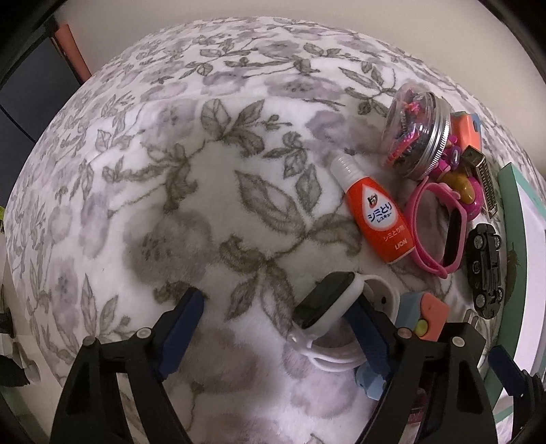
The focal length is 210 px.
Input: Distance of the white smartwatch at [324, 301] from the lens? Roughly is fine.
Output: From the viewpoint of this photo, the white smartwatch at [324, 301] is 4 inches away.
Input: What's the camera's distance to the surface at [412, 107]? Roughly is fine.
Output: Seen from the camera, the surface at [412, 107] lies at a depth of 4 inches.
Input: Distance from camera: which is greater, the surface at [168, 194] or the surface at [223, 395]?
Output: Out of the surface at [168, 194] and the surface at [223, 395], the one further from the camera is the surface at [168, 194].
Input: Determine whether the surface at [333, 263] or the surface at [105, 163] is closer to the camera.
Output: Measured from the camera, the closer of the surface at [333, 263] and the surface at [105, 163] is the surface at [333, 263].
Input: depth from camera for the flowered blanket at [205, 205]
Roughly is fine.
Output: The range from the camera to the flowered blanket at [205, 205] is 5 inches.
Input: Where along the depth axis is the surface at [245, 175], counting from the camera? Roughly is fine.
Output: The surface at [245, 175] is at a depth of 6 inches.
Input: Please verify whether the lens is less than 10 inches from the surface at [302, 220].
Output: yes
